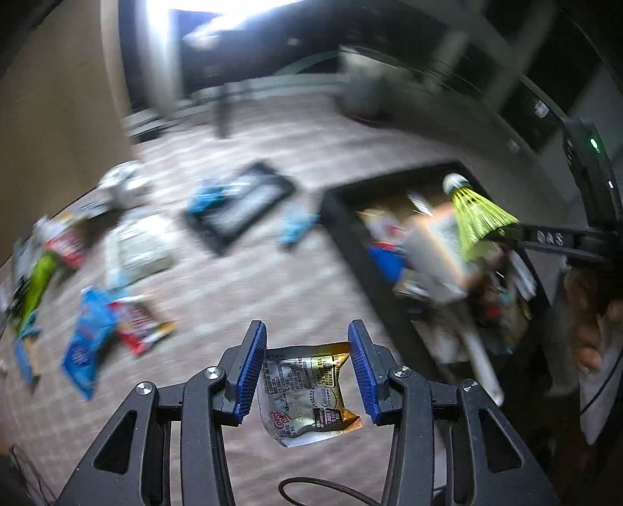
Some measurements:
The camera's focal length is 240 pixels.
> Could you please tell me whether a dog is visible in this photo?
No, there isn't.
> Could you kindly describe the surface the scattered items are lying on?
A pale, checked-looking fabric surface.
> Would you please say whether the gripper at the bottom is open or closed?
Closed around a small packet.
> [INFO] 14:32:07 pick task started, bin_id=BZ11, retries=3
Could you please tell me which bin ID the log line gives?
The bin ID in the log line is BZ11.
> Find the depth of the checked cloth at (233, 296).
0.265 metres
